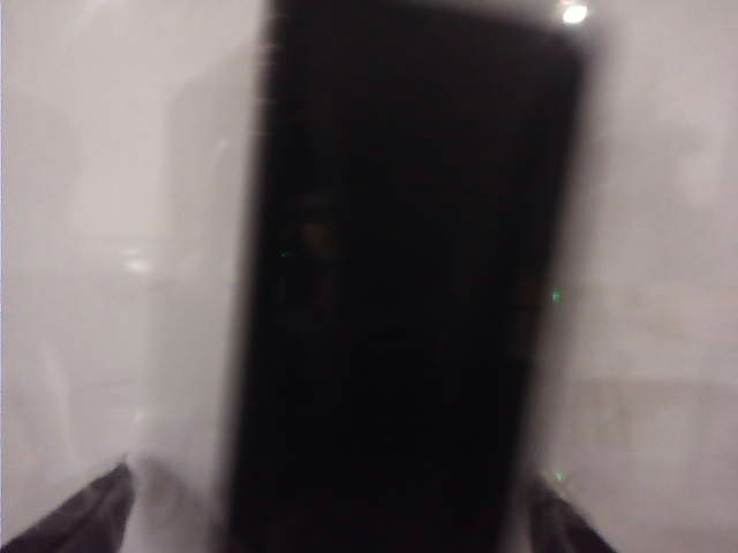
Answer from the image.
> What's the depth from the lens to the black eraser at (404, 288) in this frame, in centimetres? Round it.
10 cm.
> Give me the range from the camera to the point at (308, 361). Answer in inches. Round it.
4 in.
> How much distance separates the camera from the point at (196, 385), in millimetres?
100 mm.
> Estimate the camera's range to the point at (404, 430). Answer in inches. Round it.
4 in.
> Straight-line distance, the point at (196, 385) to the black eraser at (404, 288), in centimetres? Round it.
4 cm.
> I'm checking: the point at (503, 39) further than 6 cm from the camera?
Yes.
